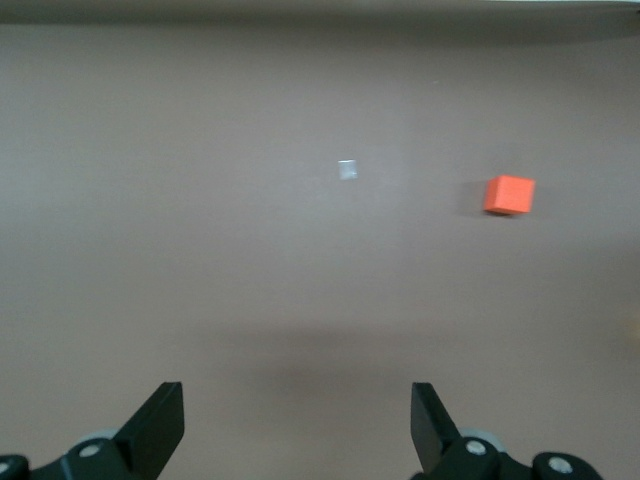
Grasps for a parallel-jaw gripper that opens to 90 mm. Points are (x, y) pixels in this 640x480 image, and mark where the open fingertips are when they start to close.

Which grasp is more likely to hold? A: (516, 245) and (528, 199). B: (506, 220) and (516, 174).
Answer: B

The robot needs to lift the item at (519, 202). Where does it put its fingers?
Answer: [[491, 171], [515, 223]]

